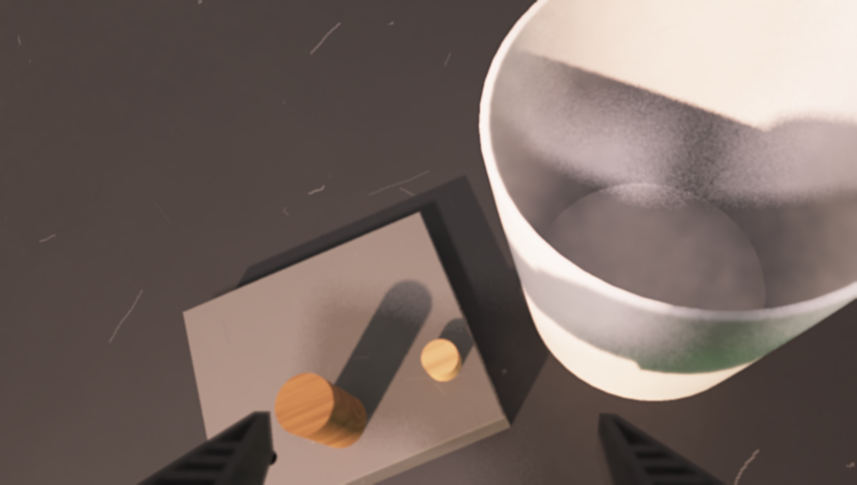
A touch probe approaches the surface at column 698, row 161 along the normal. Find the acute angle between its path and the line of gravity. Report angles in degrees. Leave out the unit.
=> 87
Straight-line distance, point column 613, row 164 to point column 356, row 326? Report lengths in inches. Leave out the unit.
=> 4
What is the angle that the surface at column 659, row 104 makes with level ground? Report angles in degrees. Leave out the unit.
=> 87
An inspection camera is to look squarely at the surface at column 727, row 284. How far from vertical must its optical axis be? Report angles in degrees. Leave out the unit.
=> 0
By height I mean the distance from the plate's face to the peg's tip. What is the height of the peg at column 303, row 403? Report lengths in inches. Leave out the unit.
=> 1
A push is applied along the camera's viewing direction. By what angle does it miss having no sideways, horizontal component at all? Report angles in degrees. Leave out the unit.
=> 26
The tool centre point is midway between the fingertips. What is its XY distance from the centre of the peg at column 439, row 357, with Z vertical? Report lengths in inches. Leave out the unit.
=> 1
